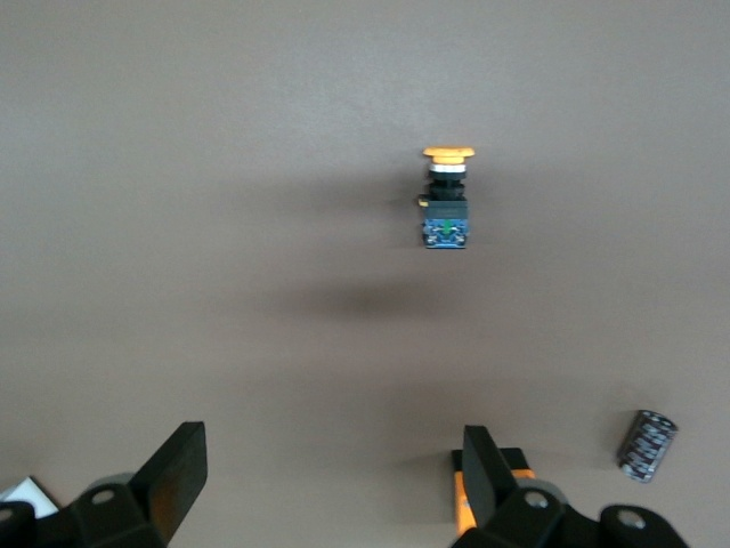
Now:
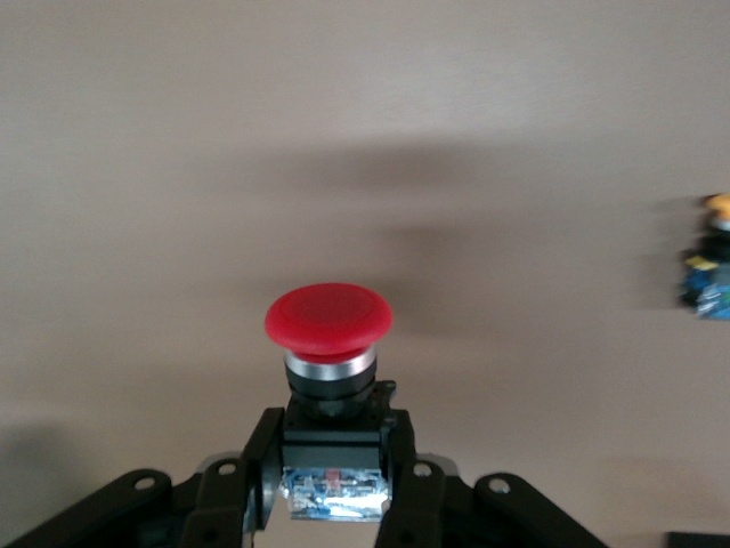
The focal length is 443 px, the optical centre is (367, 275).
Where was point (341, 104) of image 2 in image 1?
[119, 78]
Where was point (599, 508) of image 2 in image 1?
[390, 435]
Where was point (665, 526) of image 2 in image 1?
[447, 448]
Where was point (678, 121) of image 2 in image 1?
[393, 89]
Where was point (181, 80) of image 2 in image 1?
out of view
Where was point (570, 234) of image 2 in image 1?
[324, 187]
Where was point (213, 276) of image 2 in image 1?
[28, 235]
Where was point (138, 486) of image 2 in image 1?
on the gripper
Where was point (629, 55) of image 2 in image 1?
[345, 34]
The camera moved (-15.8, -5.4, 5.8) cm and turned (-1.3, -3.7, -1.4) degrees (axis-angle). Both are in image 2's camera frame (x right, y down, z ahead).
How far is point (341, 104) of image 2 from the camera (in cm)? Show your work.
Same point in image 1: (119, 78)
Lens distortion: small
Without the rotation = (119, 78) rotated by (1.3, 3.7, 1.4) degrees = (158, 67)
Disparity in x = 158 - 341 = -183 px
Pixels from centre = 158 - 367 = -209 px
Depth = (focal length * move right - pixels from centre * move ahead) / disparity = (443 * (-15.8) - (-209) * 5.8) / (-183) = (-6999.4 - (-1212.2)) / (-183) = -5787.2 / (-183) = 31.6 cm
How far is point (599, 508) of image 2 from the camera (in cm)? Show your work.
Same point in image 1: (390, 435)
Lens distortion: small
Without the rotation = (390, 435) rotated by (1.3, 3.7, 1.4) degrees = (415, 425)
Disparity in x = 415 - 599 = -184 px
Pixels from centre = 415 - 367 = 48 px
Depth = (focal length * move right - pixels from centre * move ahead) / disparity = (443 * (-15.8) - 48 * 5.8) / (-184) = (-6999.4 - 278.4) / (-184) = -7277.8 / (-184) = 39.6 cm
